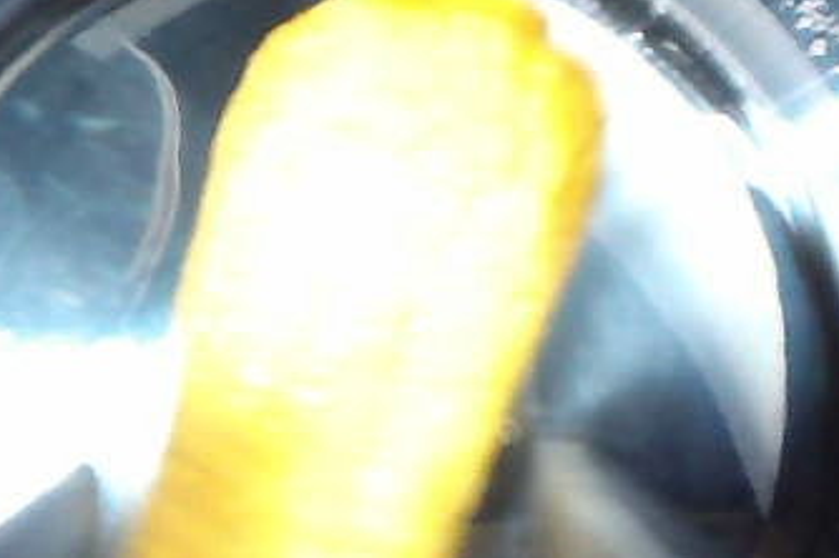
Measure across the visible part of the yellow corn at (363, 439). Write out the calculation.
Real size ≈ 2.9 cm
Edges: (175, 393), (487, 470)
Apparent size = √((487 − 175)² + (470 − 393)²) = 321 px
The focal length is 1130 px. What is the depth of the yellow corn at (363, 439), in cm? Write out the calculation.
Distance from the camera = focal length × real size ÷ apparent size = 1130 × 2.9 ÷ 321 = 10.2 cm
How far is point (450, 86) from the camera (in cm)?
10.4
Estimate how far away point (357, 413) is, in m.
0.10
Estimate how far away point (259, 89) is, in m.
0.10
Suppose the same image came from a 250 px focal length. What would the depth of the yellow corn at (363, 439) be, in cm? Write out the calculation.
Distance from the camera = focal length × real size ÷ apparent size = 250 × 2.9 ÷ 321 = 2.3 cm
